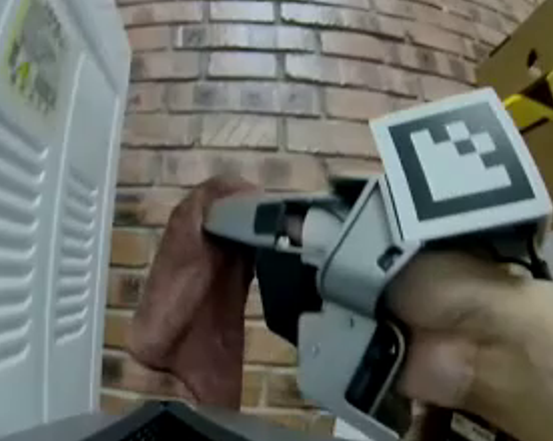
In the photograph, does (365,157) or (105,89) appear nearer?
(105,89)

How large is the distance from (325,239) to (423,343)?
0.230 ft

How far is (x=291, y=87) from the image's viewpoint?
0.484m

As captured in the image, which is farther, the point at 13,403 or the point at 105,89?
the point at 105,89

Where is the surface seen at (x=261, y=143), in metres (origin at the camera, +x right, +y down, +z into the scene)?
(-0.019, -0.114, 0.456)

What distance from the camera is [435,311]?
0.137m

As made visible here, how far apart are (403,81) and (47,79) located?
553 mm

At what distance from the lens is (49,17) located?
0.399 ft

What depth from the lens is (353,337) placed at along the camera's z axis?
0.484ft

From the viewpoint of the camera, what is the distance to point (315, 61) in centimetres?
50.2

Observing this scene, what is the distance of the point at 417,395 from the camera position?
0.144 metres

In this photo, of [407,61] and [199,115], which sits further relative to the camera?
[407,61]

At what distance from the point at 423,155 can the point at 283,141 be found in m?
0.340

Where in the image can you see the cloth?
(191, 293)

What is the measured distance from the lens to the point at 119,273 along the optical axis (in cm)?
38.1

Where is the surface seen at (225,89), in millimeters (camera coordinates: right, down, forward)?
(-70, -207, 462)

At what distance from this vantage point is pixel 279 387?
0.402 metres

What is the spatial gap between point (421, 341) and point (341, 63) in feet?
1.594
